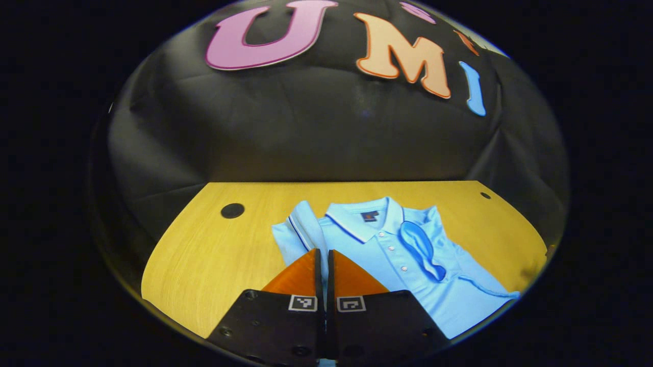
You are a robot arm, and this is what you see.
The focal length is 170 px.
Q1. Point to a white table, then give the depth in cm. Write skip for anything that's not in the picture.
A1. skip

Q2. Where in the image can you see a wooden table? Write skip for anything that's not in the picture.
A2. (203, 265)

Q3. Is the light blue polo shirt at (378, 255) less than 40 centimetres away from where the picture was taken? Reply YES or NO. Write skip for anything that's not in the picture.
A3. YES

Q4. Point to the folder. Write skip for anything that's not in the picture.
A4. skip

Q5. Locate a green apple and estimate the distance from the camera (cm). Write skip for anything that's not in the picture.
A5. skip

